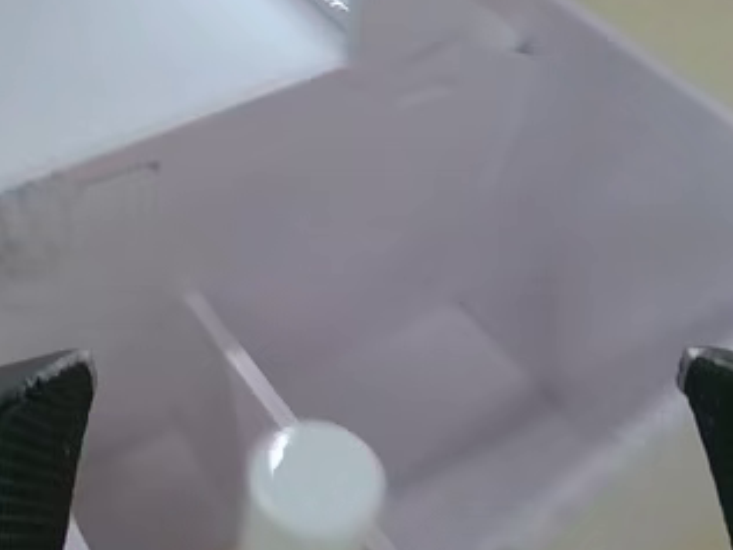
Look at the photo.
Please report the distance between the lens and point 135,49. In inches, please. 9.4 in
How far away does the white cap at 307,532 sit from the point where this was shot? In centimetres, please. 15.5 cm
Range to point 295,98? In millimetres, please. 226 mm
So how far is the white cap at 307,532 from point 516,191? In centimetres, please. 17.3 cm
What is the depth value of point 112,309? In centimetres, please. 22.9 cm
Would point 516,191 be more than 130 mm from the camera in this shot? Yes
